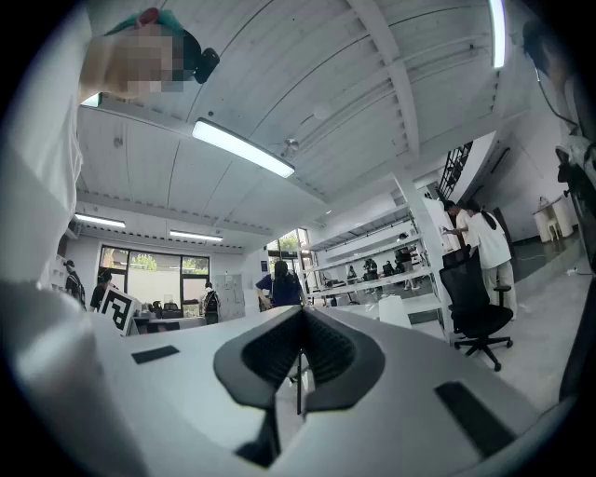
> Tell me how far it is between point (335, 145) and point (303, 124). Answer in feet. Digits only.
2
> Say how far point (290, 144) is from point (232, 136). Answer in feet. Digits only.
2
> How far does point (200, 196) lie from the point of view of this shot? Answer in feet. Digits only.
7
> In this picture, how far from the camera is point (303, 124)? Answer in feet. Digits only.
5
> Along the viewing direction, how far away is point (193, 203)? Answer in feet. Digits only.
8
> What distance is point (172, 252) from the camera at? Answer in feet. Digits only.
12
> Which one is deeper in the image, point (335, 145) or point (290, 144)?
point (335, 145)
